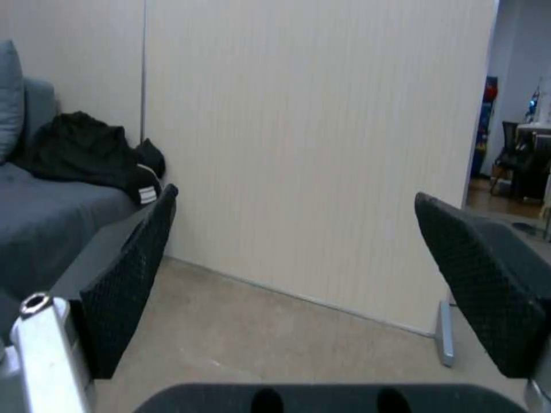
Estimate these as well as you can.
Question: Check if the spot at pixel (13, 183) is closer to camera than the spot at pixel (170, 264). (Y/N)
Answer: Y

Question: For this image, is the spot at pixel (192, 297) less than 600 millimeters away from the camera? (Y/N)
Answer: N

Question: Give the 3D distance separating the spot at pixel (346, 179) and the spot at pixel (192, 297). (Unit: millimetres)
Answer: 670 millimeters

